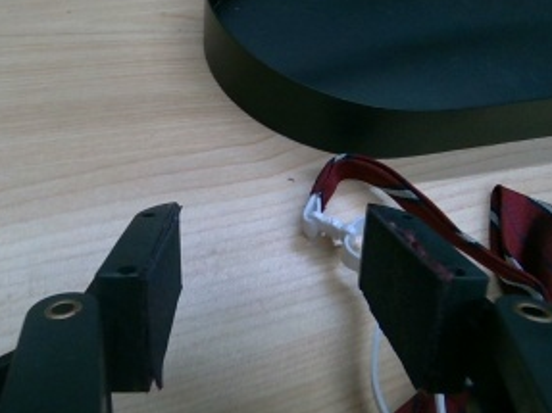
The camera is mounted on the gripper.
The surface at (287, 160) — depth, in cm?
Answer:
18.0 centimeters or so.
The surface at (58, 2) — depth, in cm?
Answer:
21.2 centimeters or so.
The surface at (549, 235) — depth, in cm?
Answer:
17.1 centimeters or so.
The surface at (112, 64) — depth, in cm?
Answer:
19.3 centimeters or so.
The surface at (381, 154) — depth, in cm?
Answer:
18.7 centimeters or so.
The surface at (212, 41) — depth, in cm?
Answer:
18.9 centimeters or so.
